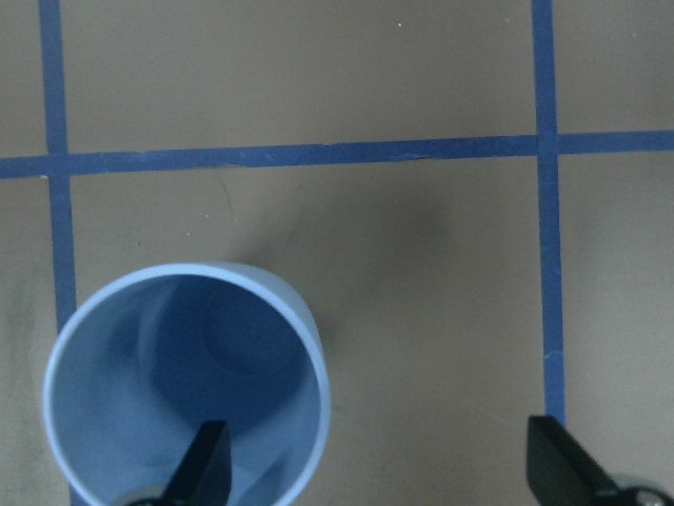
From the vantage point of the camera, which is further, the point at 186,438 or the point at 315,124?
the point at 315,124

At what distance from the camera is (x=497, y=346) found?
0.782 ft

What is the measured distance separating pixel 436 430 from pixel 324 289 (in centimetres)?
8.8

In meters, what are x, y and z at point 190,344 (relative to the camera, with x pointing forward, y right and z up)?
(0.231, -0.070, -0.043)

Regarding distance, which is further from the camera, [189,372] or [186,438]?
[189,372]

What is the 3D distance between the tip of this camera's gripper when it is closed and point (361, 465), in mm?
93

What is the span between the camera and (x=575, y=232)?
0.773 feet

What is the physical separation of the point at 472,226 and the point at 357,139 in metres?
0.069

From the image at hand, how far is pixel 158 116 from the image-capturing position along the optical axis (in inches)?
9.11

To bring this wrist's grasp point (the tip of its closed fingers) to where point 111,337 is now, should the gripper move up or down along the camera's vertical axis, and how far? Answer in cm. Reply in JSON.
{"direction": "up", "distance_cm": 3.0}

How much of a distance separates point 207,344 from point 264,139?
0.102 m

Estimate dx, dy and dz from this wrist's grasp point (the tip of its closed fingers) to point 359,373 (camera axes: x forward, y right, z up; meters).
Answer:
(0.078, -0.002, -0.001)

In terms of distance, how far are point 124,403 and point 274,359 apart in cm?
8.1

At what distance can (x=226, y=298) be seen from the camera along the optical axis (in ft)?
0.771

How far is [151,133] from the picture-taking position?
232 mm

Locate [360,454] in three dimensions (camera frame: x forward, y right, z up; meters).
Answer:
(0.241, 0.011, -0.099)

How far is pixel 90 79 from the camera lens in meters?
0.230

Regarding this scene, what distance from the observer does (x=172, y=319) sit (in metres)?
0.220

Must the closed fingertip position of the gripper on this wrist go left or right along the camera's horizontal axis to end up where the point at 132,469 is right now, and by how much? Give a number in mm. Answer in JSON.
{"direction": "left", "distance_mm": 76}

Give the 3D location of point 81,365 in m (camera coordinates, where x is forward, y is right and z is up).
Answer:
(0.144, -0.076, -0.033)

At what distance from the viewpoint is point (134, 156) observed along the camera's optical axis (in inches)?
9.14

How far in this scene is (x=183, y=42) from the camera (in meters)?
0.230

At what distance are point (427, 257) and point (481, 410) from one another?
80 mm

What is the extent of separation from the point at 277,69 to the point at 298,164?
46 millimetres
